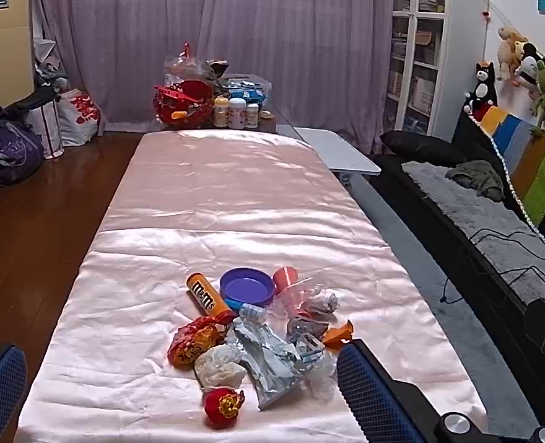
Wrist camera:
Question: Please report the distance between the lens and the spot at (152,321).
A: 4.3 ft
B: 2.5 ft
C: 7.3 ft
D: 1.5 ft
Answer: D: 1.5 ft

Question: Would you say the spot at (462,248) lies more than 3 ft from where the camera is?
A: Yes
B: No
Answer: A: Yes

Question: Work out how far the spot at (307,70) is from the camera's viewpoint.
A: 5.4 ft
B: 12.5 ft
C: 8.2 ft
D: 3.5 ft
Answer: C: 8.2 ft

Question: The spot at (259,179) to the spot at (425,428), how far?
A: 2.8 ft
B: 1.9 ft
Answer: A: 2.8 ft

Question: Next: the spot at (259,179) or the spot at (425,428), which is closer to the camera?
A: the spot at (259,179)
B: the spot at (425,428)
Answer: B: the spot at (425,428)

Question: Depth estimate for the spot at (438,75), please.
A: 6.5 ft
B: 13.6 ft
C: 3.1 ft
Answer: A: 6.5 ft

